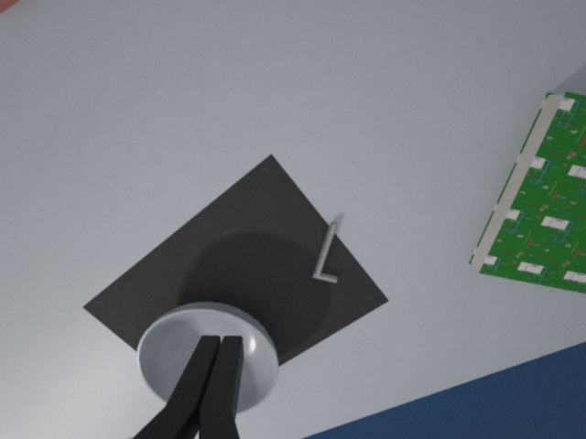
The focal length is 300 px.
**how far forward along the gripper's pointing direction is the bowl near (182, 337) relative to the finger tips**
224 mm

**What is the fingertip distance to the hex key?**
244 mm

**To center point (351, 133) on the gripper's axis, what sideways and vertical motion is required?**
81 mm to the right, 58 mm up

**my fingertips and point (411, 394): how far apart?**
428 mm

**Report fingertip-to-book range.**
349 mm

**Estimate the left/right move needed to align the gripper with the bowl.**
124 mm to the left

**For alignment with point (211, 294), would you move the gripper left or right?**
left

